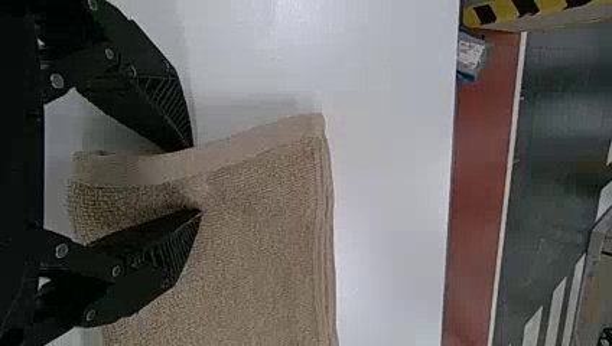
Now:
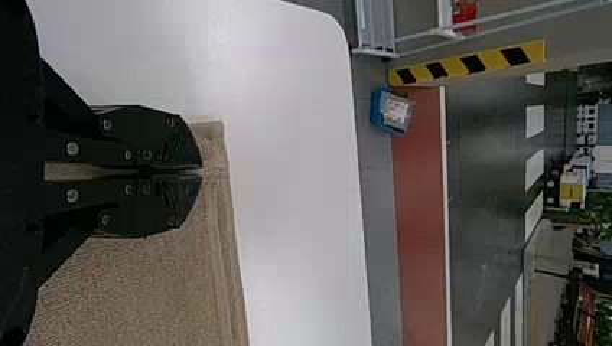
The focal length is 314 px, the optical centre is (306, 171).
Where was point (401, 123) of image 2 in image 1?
[473, 68]
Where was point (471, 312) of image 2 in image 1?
[520, 284]
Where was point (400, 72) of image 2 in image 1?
[478, 9]
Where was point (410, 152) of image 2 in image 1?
[477, 105]
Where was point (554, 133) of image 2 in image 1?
out of view
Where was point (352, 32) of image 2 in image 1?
out of view
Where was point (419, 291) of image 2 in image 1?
[468, 254]
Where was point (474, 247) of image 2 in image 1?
[534, 218]
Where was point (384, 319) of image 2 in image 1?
hidden
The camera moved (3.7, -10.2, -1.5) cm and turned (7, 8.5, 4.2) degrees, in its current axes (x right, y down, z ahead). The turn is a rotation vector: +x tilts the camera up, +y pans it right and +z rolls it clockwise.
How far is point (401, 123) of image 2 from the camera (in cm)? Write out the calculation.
Same point in image 1: (473, 68)
Lens distortion: small
Corrected for the turn = (473, 68) rotated by (-7, -8.5, -4.2) degrees = (407, 105)
Parallax in y = 105 - 123 = -18 px
Pixels from centre = 105 - 171 = -66 px
Depth = (focal length * move down - pixels from centre * move ahead) / parallax = (314 * (-10.2) - (-66) * (-1.5)) / (-18) = (-3202.8 - 99) / (-18) = -3301.8 / (-18) = 183.4 cm
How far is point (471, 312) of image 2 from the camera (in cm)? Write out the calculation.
Same point in image 1: (520, 284)
Lens distortion: small
Corrected for the turn = (520, 284) rotated by (-7, -8.5, -4.2) degrees = (474, 303)
Parallax in y = 303 - 312 = -9 px, too small to triangulate
Depth ~ 330.8 cm
